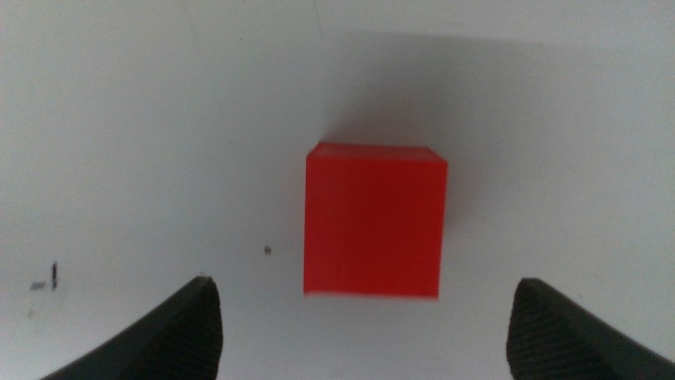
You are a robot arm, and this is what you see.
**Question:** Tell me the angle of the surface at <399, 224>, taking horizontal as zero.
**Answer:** Approx. 6°.

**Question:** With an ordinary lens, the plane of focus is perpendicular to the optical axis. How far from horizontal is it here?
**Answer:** Approx. 13°.

